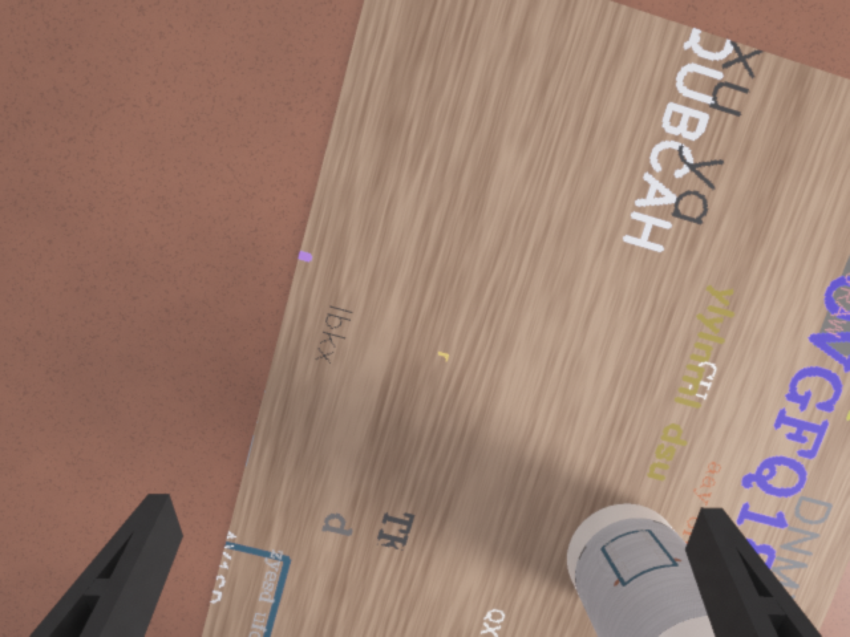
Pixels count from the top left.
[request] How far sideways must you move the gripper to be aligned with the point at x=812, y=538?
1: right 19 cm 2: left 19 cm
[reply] 1: right 19 cm
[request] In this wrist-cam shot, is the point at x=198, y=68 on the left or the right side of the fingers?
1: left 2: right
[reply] 1: left
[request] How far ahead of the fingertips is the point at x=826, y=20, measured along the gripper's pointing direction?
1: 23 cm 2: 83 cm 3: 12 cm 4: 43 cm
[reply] 1: 23 cm
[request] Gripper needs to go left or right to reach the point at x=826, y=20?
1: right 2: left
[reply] 1: right
